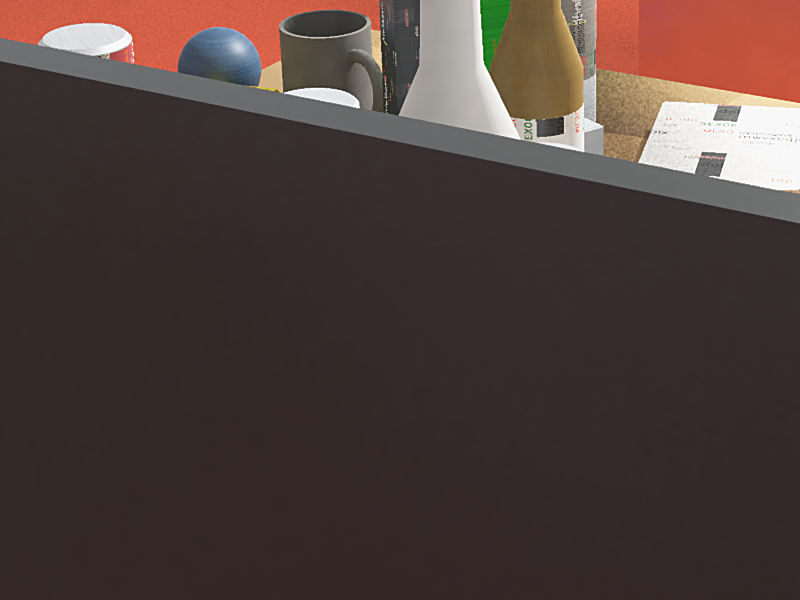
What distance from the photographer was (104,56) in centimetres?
148.3

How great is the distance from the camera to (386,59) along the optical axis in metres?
1.47

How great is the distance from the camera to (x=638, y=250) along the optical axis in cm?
64.8

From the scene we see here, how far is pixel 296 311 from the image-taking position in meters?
0.74

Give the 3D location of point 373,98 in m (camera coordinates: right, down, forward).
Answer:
(-0.020, -0.150, 1.590)

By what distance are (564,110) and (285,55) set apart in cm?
33.6

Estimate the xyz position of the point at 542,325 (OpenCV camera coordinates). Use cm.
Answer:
(4.5, 0.8, 67.9)

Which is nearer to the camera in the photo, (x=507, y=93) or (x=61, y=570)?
(x=61, y=570)

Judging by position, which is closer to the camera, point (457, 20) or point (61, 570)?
point (61, 570)

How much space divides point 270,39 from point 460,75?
2865mm

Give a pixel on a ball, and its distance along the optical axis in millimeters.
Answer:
[221,57], 1669 millimeters

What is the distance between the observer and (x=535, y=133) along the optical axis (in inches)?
53.02

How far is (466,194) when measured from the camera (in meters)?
0.68

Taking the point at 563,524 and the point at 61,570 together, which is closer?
the point at 563,524

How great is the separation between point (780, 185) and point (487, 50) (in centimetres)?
30.6

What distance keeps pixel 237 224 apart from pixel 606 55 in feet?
10.03

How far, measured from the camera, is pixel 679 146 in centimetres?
154.9

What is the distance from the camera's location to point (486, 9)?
1667 mm
